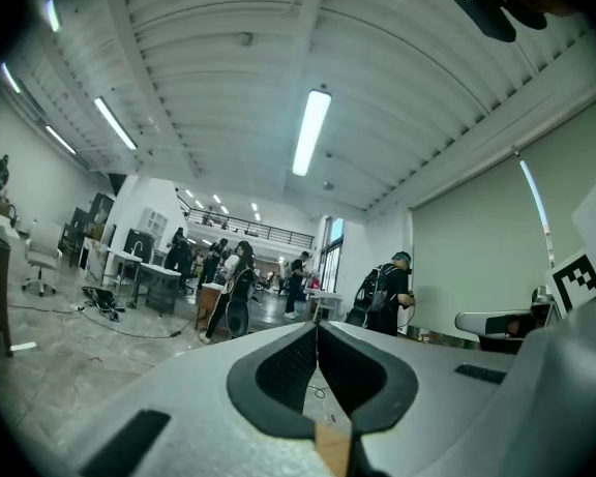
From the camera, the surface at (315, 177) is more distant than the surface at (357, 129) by 1.05 metres.
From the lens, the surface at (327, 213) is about 3.20 metres away.
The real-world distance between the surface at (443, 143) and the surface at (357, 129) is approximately 1.07 metres.
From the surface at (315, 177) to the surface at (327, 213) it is 0.87 metres.
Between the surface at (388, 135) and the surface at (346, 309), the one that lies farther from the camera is the surface at (346, 309).
